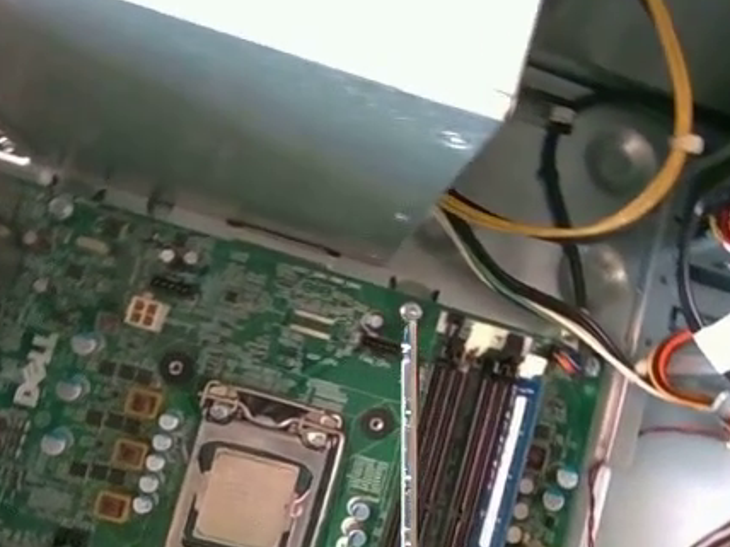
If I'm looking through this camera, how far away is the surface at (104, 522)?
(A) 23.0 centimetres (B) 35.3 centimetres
(A)
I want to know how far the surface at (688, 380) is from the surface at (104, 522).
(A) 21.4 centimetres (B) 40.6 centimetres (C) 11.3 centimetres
(A)
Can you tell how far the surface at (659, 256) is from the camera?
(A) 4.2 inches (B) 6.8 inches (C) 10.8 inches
(C)
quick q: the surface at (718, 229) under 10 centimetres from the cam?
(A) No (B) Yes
(A)
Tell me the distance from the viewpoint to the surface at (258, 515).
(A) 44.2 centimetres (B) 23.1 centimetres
(B)
